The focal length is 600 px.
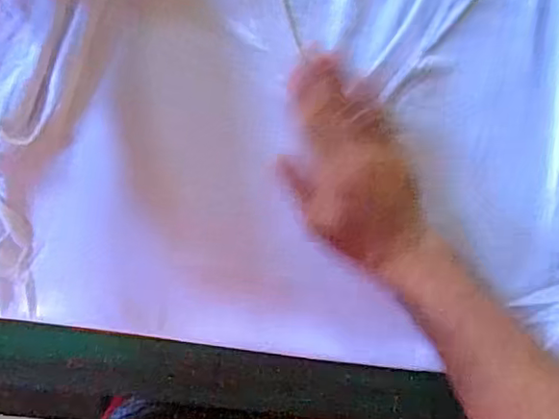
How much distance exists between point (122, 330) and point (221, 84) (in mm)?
218

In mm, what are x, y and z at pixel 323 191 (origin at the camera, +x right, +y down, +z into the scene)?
(34, -14, 476)

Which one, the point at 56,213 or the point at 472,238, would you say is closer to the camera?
the point at 56,213

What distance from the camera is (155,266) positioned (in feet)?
1.621

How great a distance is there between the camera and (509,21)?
1.696 ft

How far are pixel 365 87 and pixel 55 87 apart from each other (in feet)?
0.805

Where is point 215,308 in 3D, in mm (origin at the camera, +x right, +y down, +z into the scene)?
(-55, 84, 503)

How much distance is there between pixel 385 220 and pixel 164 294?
19.1cm

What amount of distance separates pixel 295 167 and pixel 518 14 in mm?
231

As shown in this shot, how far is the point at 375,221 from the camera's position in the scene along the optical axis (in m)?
0.476

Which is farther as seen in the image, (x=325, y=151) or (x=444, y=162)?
(x=444, y=162)

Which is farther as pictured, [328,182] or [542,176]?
[542,176]

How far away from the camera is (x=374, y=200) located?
475 millimetres

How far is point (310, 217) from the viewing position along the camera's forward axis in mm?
481

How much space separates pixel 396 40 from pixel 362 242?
17.2 centimetres

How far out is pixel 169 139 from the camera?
490 millimetres

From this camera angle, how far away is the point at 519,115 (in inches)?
20.82

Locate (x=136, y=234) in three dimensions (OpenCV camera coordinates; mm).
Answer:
(-119, 21, 491)

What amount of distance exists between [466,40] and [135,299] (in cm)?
35.3

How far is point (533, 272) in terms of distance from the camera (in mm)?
536

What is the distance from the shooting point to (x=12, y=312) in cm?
47.5
